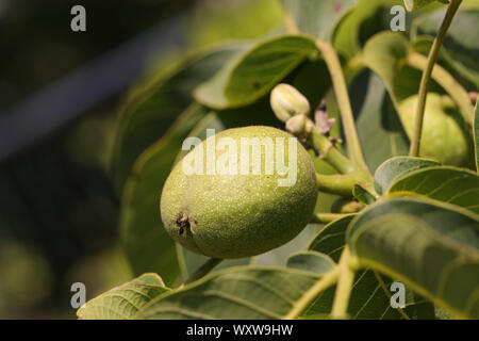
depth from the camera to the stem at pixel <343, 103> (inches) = 12.7
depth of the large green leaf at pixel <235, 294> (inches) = 9.6
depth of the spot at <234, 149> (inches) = 10.7
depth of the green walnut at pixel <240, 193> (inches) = 10.4
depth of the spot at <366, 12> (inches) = 14.5
